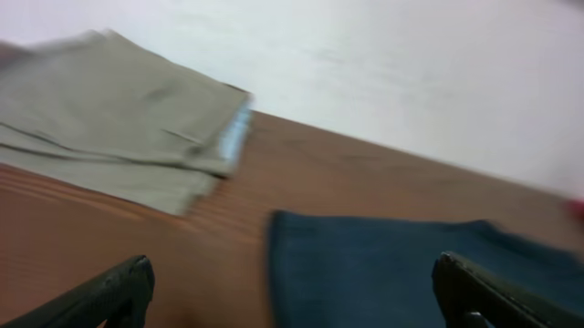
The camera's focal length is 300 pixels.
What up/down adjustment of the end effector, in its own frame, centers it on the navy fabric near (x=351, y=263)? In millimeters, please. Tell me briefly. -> Move 164 mm down.
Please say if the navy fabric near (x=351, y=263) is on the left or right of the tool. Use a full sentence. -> Relative to the end effector, the navy fabric near (x=351, y=263) falls on the right.
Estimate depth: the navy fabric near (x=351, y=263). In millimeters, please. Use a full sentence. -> In this image, the depth of the navy fabric near (x=351, y=263) is roughly 319 mm.
